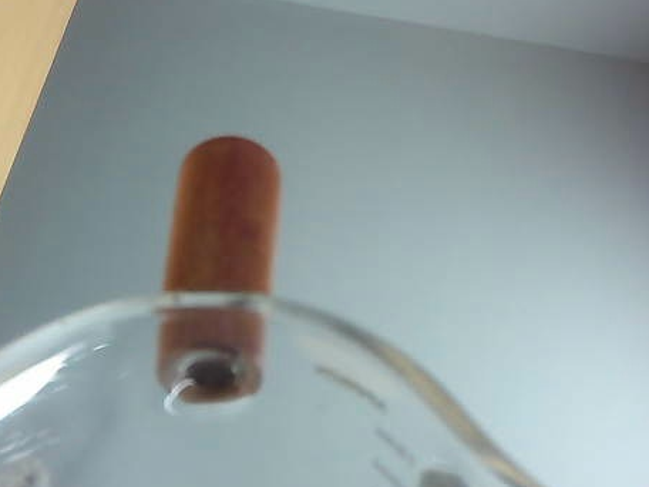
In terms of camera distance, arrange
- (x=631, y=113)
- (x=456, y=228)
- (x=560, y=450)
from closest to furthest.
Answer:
1. (x=560, y=450)
2. (x=456, y=228)
3. (x=631, y=113)

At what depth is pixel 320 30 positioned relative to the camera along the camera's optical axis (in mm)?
2325

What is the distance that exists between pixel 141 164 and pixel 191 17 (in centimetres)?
67.2

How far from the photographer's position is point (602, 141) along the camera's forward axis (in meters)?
2.232

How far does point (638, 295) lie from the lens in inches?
76.47

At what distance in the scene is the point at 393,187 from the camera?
79.16 inches

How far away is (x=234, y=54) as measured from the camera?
2.207 m

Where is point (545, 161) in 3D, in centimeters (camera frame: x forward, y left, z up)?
(215.3, -72.2, 26.8)

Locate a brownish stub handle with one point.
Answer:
(219, 262)

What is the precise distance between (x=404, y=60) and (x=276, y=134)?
1.933ft

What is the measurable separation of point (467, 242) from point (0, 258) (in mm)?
1310

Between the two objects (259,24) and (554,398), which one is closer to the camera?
(554,398)

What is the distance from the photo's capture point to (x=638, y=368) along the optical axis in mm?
1824

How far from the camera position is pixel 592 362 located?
181.2cm

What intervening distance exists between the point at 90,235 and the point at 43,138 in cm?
37.9

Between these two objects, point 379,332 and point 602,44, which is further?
point 602,44

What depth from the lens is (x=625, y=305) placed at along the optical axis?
191.9 centimetres

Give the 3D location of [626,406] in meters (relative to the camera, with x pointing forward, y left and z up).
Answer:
(1.763, -0.797, -0.430)
